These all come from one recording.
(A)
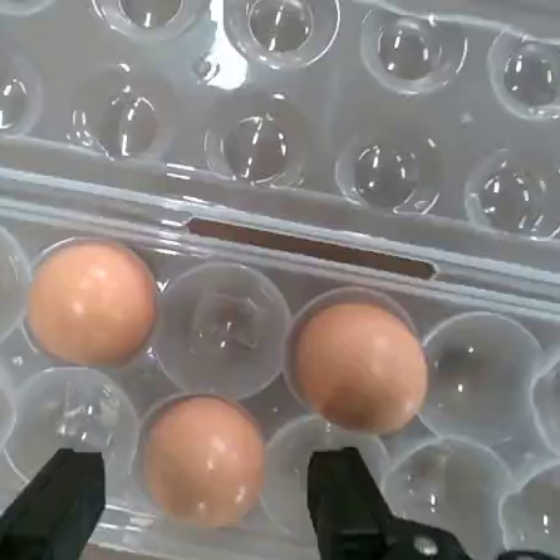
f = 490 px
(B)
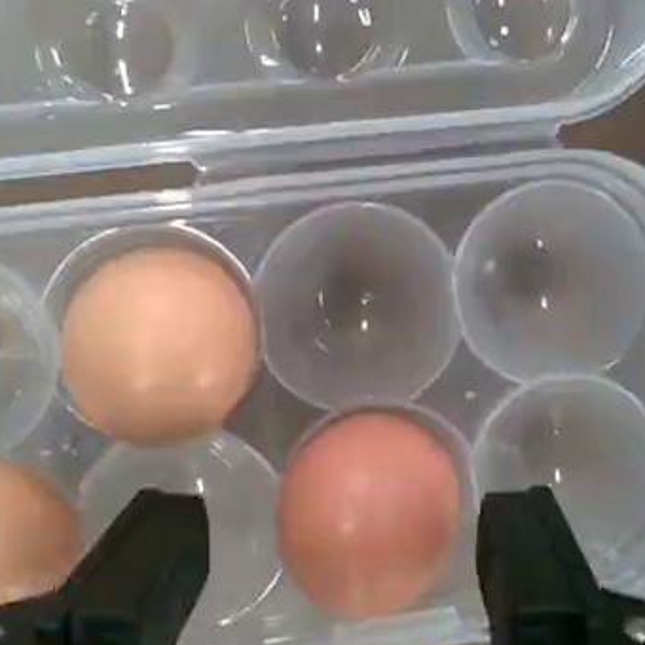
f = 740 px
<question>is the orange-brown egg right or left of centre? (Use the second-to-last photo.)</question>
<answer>left</answer>
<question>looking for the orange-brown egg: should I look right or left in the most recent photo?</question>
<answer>left</answer>
